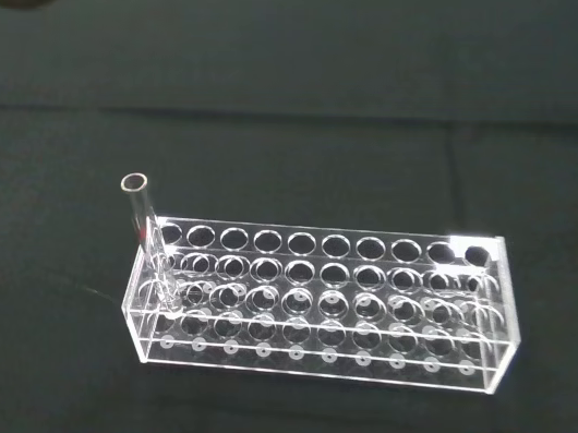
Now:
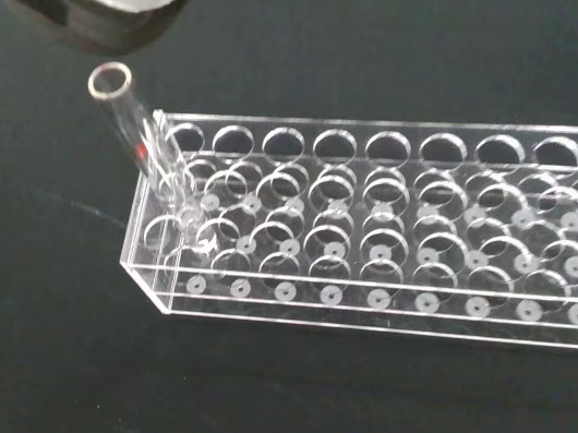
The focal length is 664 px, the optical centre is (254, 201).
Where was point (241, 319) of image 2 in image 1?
[198, 365]
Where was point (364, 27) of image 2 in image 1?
[293, 173]
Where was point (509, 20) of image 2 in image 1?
[391, 173]
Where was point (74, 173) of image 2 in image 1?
[80, 263]
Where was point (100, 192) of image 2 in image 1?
[99, 277]
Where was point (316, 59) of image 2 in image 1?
[259, 192]
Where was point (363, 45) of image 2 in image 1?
[292, 184]
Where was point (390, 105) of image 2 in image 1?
[310, 224]
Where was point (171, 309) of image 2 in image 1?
[148, 357]
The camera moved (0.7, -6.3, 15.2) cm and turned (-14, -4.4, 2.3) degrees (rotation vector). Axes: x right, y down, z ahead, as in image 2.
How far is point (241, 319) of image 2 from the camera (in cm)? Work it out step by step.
Same point in image 1: (198, 365)
Lens distortion: small
Corrected for the turn = (198, 365) rotated by (14, 4.4, -2.3) degrees = (253, 200)
Shift in y = 200 - 319 = -119 px
Pixels from centre = 200 - 201 = -1 px
Depth = (focal length * move down - pixels from centre * move ahead) / shift = (664 * (-6.3) - (-1) * 15.2) / (-119) = (-4183.2 - (-15.2)) / (-119) = -4168 / (-119) = 35.0 cm
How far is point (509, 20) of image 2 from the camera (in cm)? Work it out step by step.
Same point in image 1: (391, 173)
Lens distortion: small
Corrected for the turn = (391, 173) rotated by (14, 4.4, -2.3) degrees = (448, -4)
Shift in x = 448 - 509 = -61 px
Pixels from centre = 448 - 254 = 194 px
Depth = (focal length * move right - pixels from centre * move ahead) / shift = (664 * 0.7 - 194 * 15.2) / (-61) = (464.8 - 2948.8) / (-61) = -2484 / (-61) = 40.7 cm
